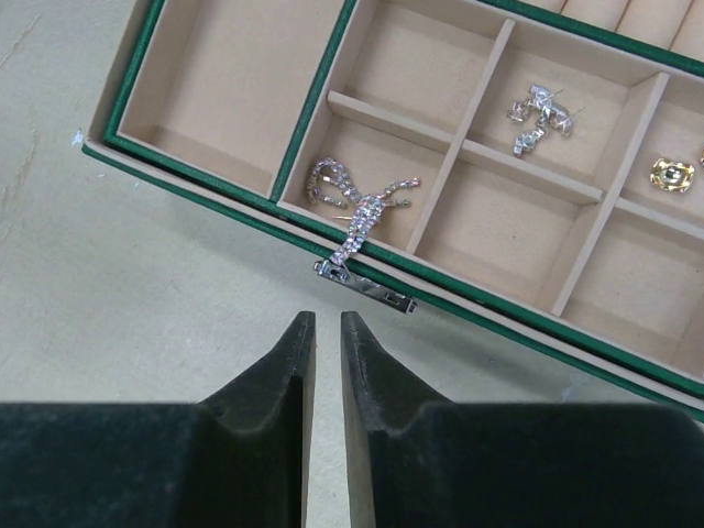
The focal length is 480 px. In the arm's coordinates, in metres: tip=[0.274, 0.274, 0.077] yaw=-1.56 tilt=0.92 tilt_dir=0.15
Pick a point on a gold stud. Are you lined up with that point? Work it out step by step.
Gold stud: pixel (671, 175)
Spot straight below the gripper: (355, 306)
Offset right in the image ≈ 0.109 m
Offset up in the image ≈ 0.046 m
Image right, in the arm's axes = (cos(yaw), sin(yaw)) = (cos(-1.56), sin(-1.56)) = (0.011, -1.000)
Image up, in the arm's axes = (-sin(yaw), cos(yaw)) = (1.000, 0.011)
Move = offset right · image right + offset up · image up = 0.109 · (0.011, -1.000) + 0.046 · (1.000, 0.011) = (0.047, -0.108) m
Target = tip + move = (0.274, 0.274) + (0.047, -0.108) = (0.321, 0.166) m
Distance to move = √(0.047² + (-0.108)²) = 0.118 m
Lined up (within 0.02 m)? 0.118 ≥ 0.02, so no
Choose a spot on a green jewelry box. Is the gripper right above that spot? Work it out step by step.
Green jewelry box: pixel (623, 274)
Spot straight below the gripper: (355, 306)
Offset right in the image ≈ 0.094 m
Offset up in the image ≈ 0.014 m
Image right, in the arm's axes = (cos(yaw), sin(yaw)) = (cos(-1.56), sin(-1.56)) = (0.011, -1.000)
Image up, in the arm's axes = (-sin(yaw), cos(yaw)) = (1.000, 0.011)
Move = offset right · image right + offset up · image up = 0.094 · (0.011, -1.000) + 0.014 · (1.000, 0.011) = (0.015, -0.094) m
Target = tip + move = (0.274, 0.274) + (0.015, -0.094) = (0.289, 0.180) m
Distance to move = √(0.015² + (-0.094)²) = 0.095 m
Lined up (within 0.02 m)? 0.095 ≥ 0.02, so no
